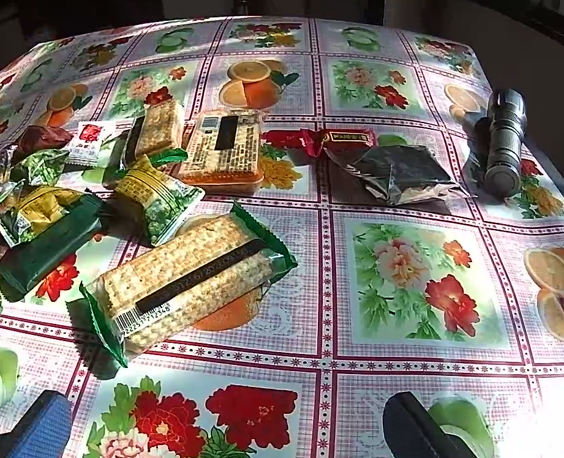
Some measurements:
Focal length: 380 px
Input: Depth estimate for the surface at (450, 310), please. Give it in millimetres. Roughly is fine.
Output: 202
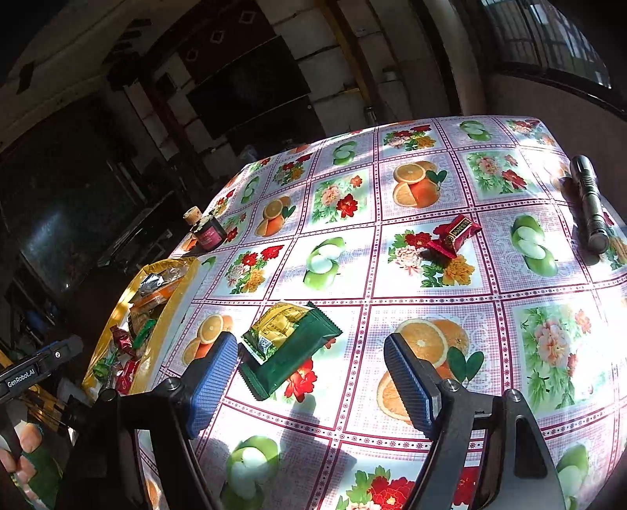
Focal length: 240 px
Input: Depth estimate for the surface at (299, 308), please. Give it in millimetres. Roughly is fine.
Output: 227
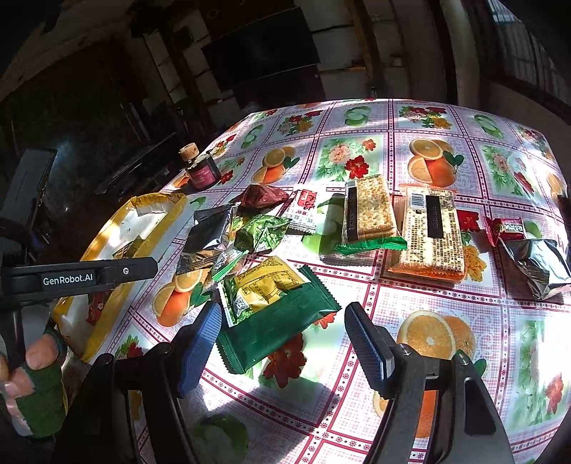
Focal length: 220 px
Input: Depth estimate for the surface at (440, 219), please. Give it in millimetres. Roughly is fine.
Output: 158
